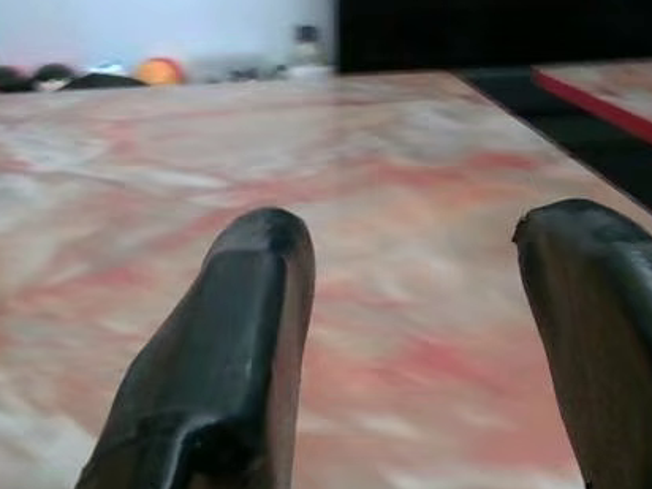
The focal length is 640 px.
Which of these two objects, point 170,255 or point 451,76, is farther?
point 451,76

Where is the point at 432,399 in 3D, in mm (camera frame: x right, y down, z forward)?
(41, 60, 249)

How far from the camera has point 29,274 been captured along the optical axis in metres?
0.354

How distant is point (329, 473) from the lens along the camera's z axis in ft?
0.709

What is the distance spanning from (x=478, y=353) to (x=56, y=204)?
1.050 feet

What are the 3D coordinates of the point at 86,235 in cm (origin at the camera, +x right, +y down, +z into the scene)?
(-15.1, -0.6, 40.0)

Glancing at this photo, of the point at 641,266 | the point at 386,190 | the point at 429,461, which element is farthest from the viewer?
the point at 386,190

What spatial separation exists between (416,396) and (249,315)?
0.646 feet

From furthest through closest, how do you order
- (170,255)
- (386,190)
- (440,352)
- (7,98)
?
(7,98), (386,190), (170,255), (440,352)

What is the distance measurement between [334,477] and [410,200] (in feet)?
0.836

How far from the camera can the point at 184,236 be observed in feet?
1.296

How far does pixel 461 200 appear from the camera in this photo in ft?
1.429

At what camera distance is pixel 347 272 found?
1.127ft

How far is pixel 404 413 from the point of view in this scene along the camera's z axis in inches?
9.51

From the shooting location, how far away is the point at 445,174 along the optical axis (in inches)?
19.02

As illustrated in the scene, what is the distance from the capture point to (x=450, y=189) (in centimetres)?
45.5

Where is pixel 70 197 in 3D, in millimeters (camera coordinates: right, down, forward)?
(-187, -35, 465)

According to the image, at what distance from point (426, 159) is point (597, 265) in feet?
1.490

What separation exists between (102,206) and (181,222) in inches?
2.78

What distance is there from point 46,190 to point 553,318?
1.508 ft

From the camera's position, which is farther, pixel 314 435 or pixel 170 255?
pixel 170 255

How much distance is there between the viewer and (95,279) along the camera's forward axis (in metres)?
0.348
